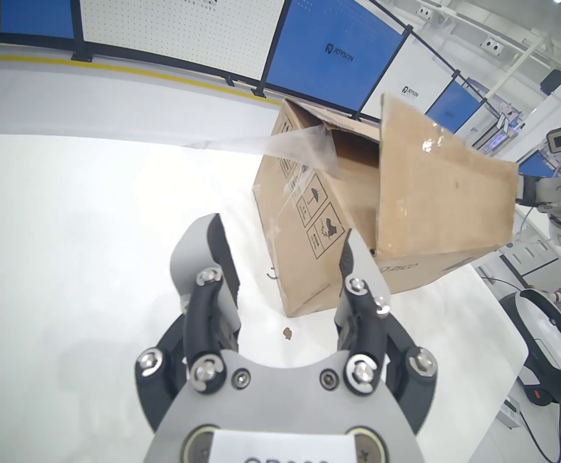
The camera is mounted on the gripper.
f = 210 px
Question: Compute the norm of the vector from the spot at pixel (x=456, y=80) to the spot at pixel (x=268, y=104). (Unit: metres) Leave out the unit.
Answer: 3.02

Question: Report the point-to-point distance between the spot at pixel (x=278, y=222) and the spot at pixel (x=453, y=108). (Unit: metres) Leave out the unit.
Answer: 4.78

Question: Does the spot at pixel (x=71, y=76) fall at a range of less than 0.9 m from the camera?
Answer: Nope

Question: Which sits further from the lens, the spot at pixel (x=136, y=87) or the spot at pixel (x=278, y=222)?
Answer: spot at pixel (x=136, y=87)

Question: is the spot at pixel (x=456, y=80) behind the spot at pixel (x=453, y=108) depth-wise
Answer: Nope

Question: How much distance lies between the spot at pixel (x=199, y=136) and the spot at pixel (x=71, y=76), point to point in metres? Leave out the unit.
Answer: 0.94

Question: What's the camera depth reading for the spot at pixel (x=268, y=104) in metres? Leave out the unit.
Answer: 2.14

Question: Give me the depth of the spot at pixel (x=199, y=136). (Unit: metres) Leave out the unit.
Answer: 1.41

